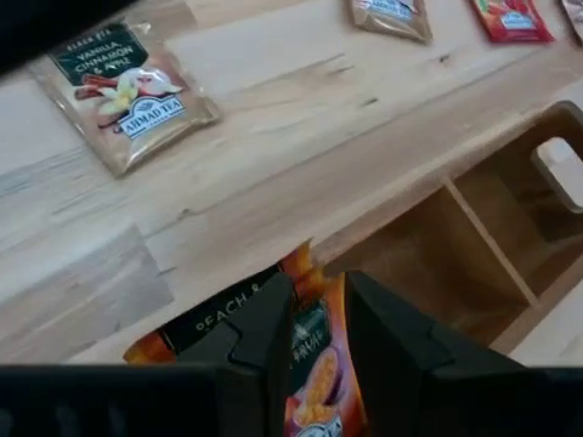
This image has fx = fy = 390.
Say the depth of the orange sachet @ x=317, y=334.
(A) 52.5 inches (B) 10.9 inches (C) 23.9 inches (D) 5.0 inches
D
Which is more close to camera, the orange-printed tea sachet @ x=312, y=357 or the point at x=362, y=90?
(A) the orange-printed tea sachet @ x=312, y=357 (B) the point at x=362, y=90
A
quick q: the point at x=457, y=353 farther from cam than the point at x=460, y=214?
(A) Yes (B) No
B
the point at x=386, y=38 or the point at x=86, y=254 nearer to camera
(A) the point at x=86, y=254 (B) the point at x=386, y=38
A
